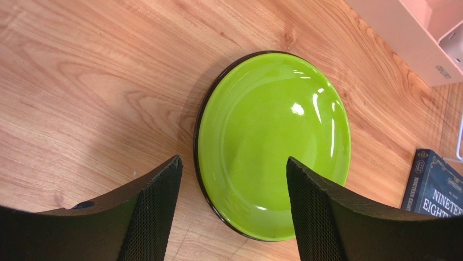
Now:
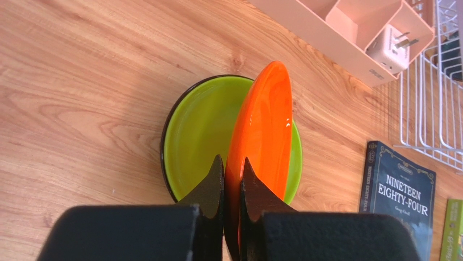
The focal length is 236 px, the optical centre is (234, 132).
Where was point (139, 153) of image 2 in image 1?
[167, 133]
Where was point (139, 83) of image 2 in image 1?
[175, 48]
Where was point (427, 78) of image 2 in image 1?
out of view
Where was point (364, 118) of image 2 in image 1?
[416, 122]
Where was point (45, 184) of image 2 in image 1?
[59, 156]
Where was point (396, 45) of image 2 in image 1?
out of view
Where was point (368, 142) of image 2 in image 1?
[417, 149]
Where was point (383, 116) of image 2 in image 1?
[437, 122]
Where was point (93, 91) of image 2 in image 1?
[122, 52]
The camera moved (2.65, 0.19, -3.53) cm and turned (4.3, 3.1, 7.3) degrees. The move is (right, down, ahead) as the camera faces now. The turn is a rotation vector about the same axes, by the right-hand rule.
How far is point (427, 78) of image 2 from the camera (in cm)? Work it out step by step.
In image 1: out of view, so can't triangulate
Depth ≈ 50.2 cm
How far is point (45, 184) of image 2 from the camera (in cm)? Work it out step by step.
In image 1: (59, 156)
Lens distortion: small
Without the rotation = (59, 156) rotated by (-4.3, -3.1, -7.3) degrees = (42, 200)
Parallax in y = 200 - 184 = 16 px
Pixels from centre = 200 - 132 = 68 px
Depth = (focal length · move down - pixels from centre · move ahead) / parallax = (236 · 0.19 - 68 · (-3.53)) / 16 = (44.84 - (-240.04)) / 16 = 284.88 / 16 = 17.8 cm
